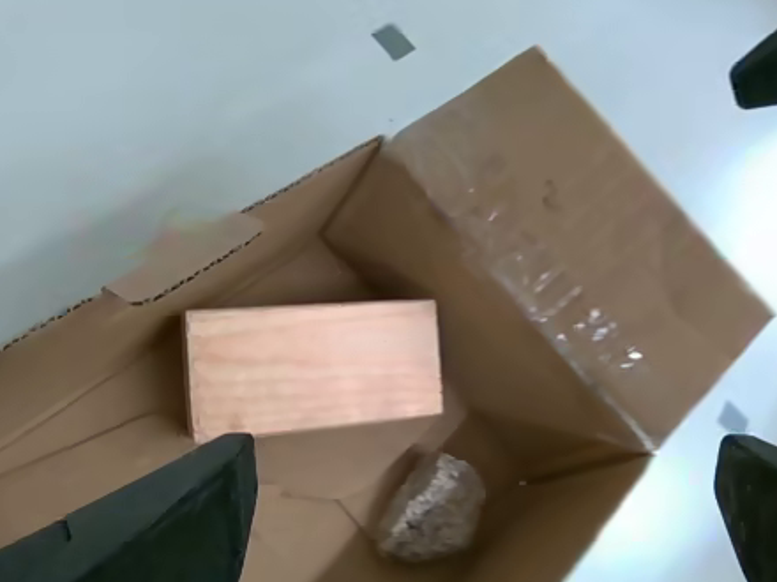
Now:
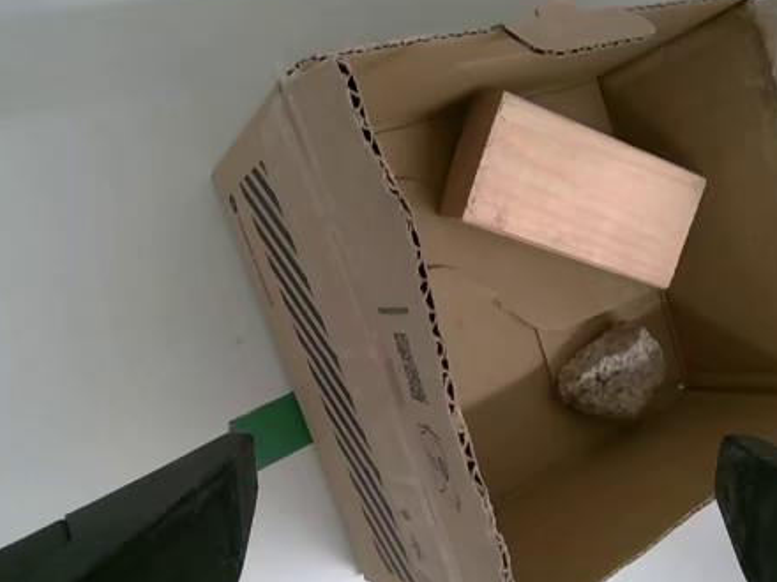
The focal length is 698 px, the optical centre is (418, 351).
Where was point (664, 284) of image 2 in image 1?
[437, 411]
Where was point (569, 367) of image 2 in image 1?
[383, 524]
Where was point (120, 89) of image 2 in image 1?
out of view
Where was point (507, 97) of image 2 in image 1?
[192, 316]
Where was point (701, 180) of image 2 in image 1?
[429, 303]
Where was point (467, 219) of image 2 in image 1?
[200, 441]
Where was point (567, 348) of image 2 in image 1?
[376, 504]
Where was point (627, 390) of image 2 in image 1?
[446, 524]
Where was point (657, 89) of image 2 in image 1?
[363, 232]
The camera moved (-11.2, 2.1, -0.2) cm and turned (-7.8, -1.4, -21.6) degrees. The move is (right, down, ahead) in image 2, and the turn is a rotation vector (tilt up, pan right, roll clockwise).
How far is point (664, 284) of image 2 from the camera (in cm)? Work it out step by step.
In image 1: (437, 411)
Lens distortion: small
With the camera's turn undone = (437, 411) rotated by (7.8, 1.4, 21.6) degrees = (448, 324)
Disparity in x = 448 − 664 = -216 px
Pixels from centre = 448 − 418 = 30 px
Depth = (focal length × move right − pixels from centre × move ahead) / disparity = (698 × (-11.2) − 30 × (-0.2)) / (-216) = (-7817.6 − (-6)) / (-216) = -7811.6 / (-216) = 36.2 cm
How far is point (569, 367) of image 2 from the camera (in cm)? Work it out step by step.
In image 1: (383, 524)
Lens distortion: small
With the camera's turn undone = (383, 524) rotated by (7.8, 1.4, 21.6) degrees = (358, 407)
Disparity in x = 358 − 569 = -211 px
Pixels from centre = 358 − 418 = -60 px
Depth = (focal length × move right − pixels from centre × move ahead) / disparity = (698 × (-11.2) − (-60) × (-0.2)) / (-211) = (-7817.6 − 12) / (-211) = -7829.6 / (-211) = 37.1 cm
